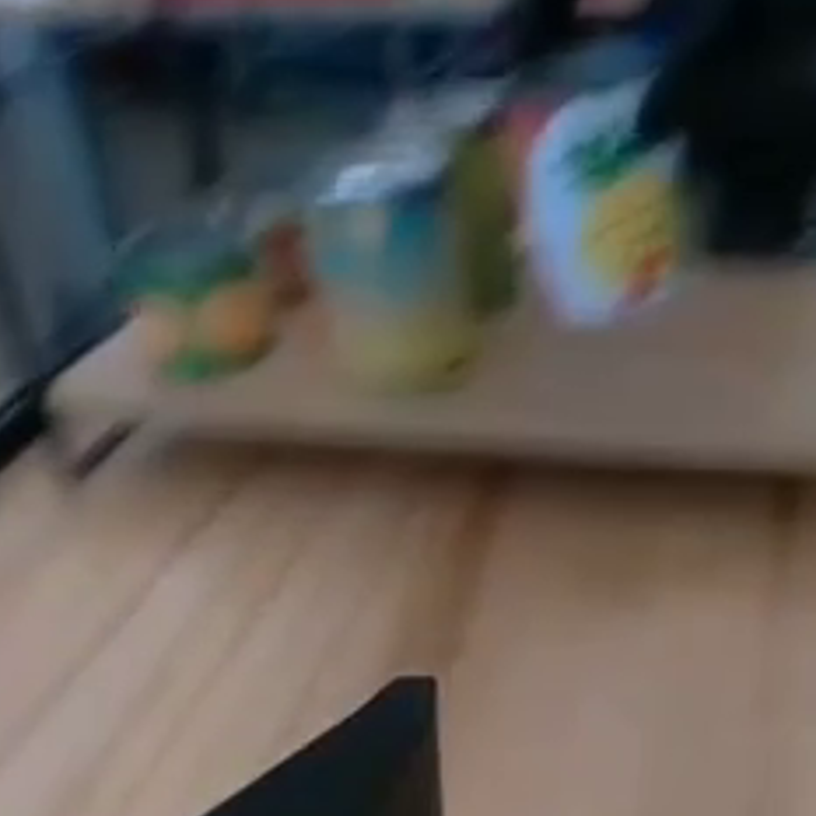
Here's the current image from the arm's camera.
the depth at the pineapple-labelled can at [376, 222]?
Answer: Roughly 18.3 inches.
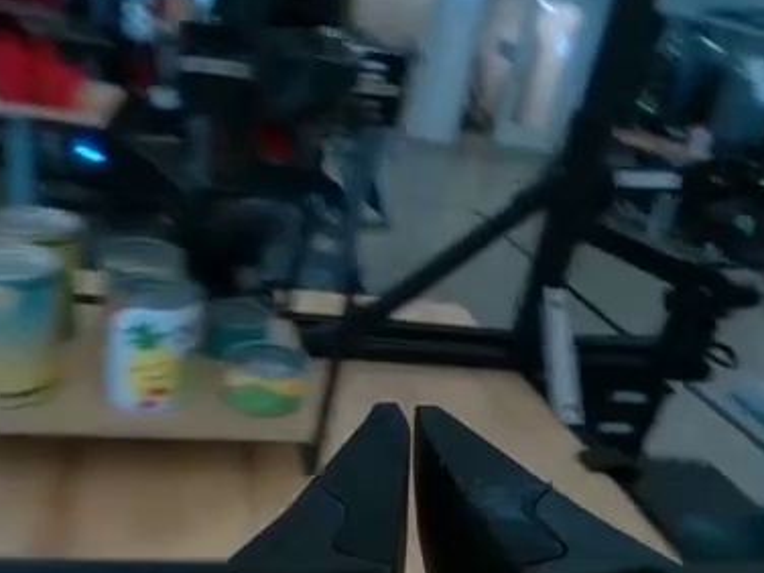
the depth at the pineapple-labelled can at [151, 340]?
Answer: Roughly 18.3 inches.
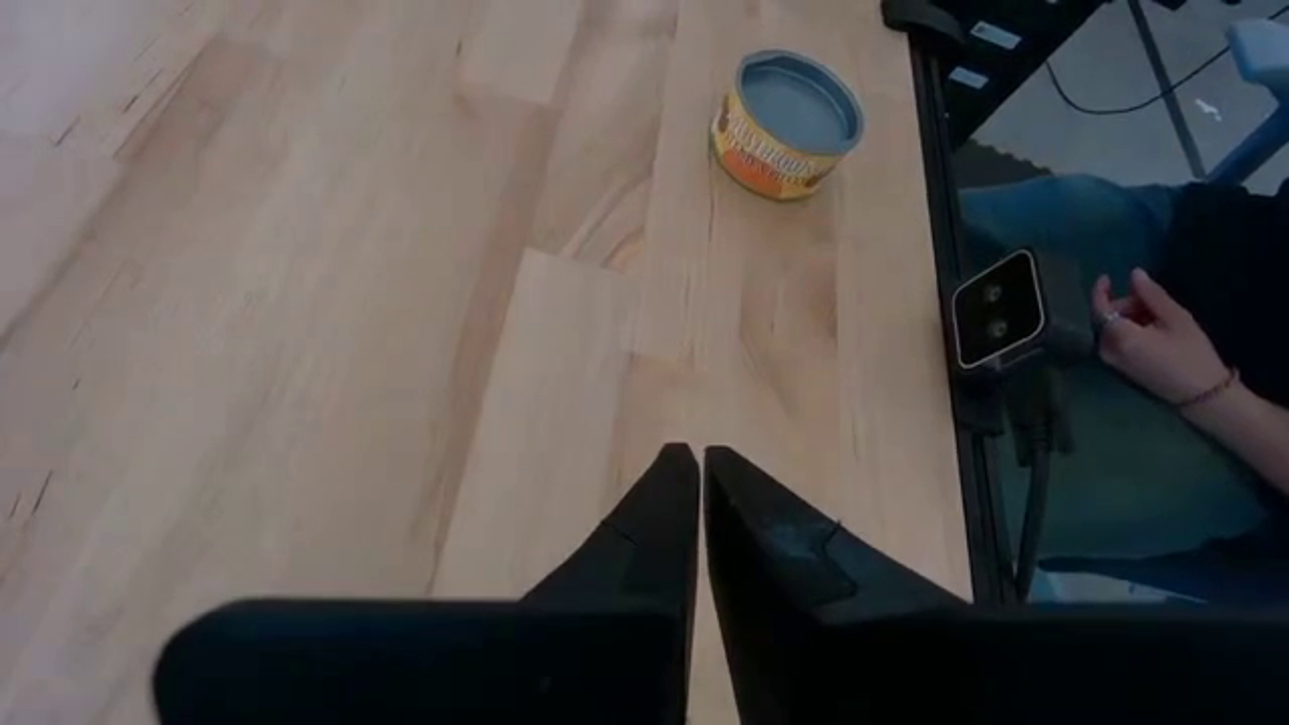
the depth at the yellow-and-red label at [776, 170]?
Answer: Roughly 11.7 inches.
